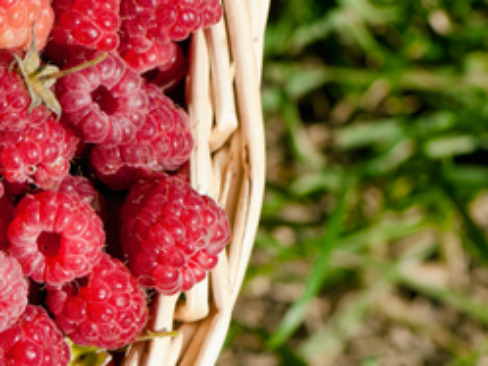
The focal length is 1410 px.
Q1. what depth is the raspberry at x=171, y=233 at
A1. 253 millimetres

Q2. Estimate the camera's range to the surface at x=32, y=92.
A2. 246 millimetres

Q3. Looking at this photo, what's the depth of the surface at x=234, y=261?
A3. 278 millimetres

Q4. how far apart the raspberry at x=171, y=233 and the surface at x=79, y=300
A4. 22 millimetres

